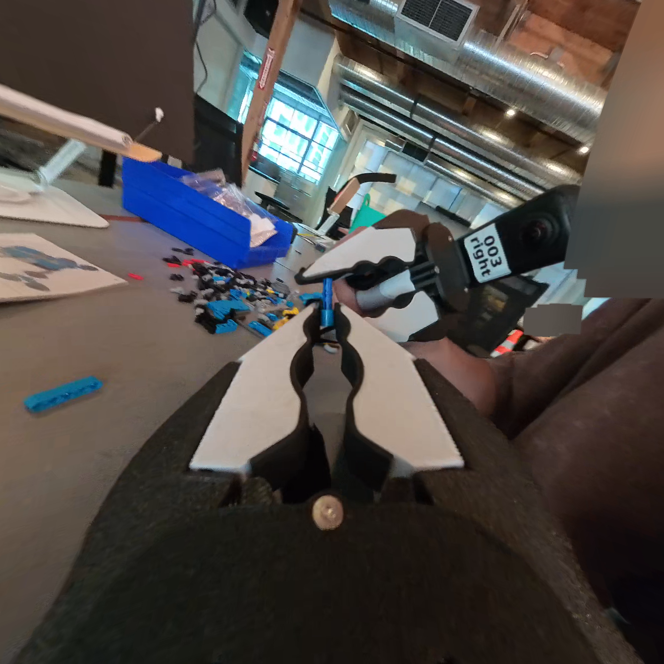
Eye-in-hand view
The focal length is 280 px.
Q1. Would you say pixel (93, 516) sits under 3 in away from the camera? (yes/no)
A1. no

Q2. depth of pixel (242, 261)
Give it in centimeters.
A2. The depth is 53.5 cm.

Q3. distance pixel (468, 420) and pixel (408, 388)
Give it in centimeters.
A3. roughly 1.8 cm

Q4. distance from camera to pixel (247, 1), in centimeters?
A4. I'd say 418.4 cm.

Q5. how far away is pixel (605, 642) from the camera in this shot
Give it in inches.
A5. About 1.6 in.

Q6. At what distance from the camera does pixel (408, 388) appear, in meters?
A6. 0.084 m from the camera.

